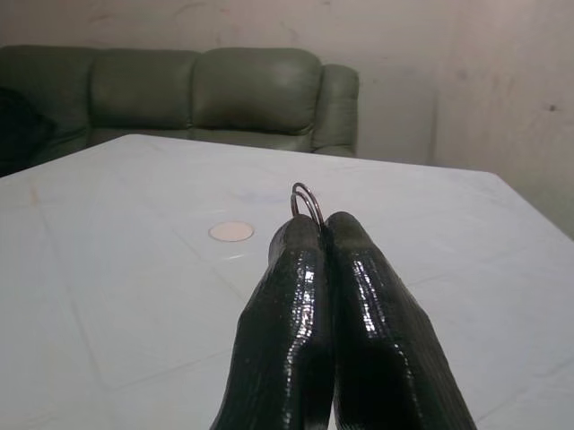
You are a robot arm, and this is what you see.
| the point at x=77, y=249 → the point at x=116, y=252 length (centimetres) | 3.8 |
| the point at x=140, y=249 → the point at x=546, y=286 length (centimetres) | 38.1 |
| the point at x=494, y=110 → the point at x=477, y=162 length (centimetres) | 14.0 |
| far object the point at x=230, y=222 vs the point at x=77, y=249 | point at x=230, y=222 |
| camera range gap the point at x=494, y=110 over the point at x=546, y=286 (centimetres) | 58.1 |
